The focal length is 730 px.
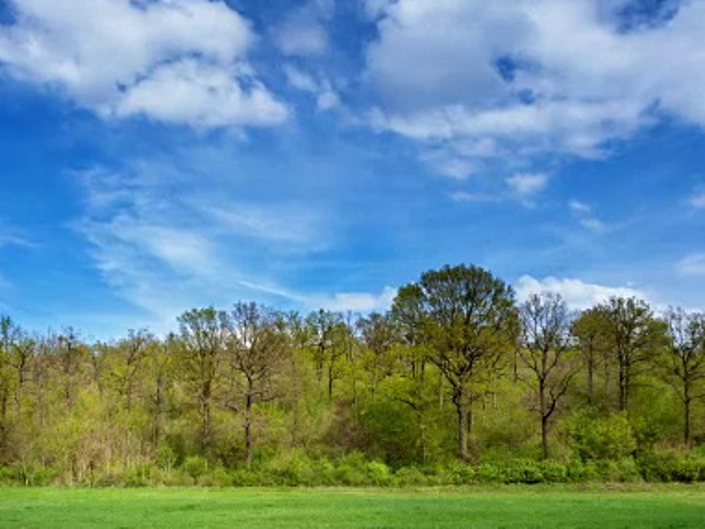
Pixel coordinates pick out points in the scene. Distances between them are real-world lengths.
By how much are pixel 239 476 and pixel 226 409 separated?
8.65m

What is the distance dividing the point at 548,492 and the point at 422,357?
763 inches

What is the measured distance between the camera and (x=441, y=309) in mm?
74326

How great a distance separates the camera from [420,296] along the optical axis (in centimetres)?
7545

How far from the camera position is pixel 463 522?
35.5m

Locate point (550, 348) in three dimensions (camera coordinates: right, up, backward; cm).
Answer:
(2064, -893, -7902)

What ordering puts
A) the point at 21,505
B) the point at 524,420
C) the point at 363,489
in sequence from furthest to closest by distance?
the point at 524,420, the point at 363,489, the point at 21,505

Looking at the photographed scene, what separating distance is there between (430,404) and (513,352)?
995 centimetres

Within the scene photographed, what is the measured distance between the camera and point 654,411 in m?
79.4

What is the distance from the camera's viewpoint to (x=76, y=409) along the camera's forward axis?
7514cm

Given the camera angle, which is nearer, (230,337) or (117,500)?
(117,500)

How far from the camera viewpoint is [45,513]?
126 feet

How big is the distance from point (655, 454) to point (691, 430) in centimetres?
1231

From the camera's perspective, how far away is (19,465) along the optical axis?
2719 inches

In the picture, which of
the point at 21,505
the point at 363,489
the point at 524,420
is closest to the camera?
the point at 21,505

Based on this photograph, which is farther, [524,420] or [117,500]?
[524,420]

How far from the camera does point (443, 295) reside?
74231mm

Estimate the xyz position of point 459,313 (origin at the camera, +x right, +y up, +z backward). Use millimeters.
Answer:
(10543, -4948, -73884)

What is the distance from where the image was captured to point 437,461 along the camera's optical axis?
71.8 meters

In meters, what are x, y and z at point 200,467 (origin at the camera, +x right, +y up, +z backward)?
(-15.08, -20.17, -70.69)

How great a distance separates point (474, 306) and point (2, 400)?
169 feet

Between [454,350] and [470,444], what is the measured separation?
10265 mm
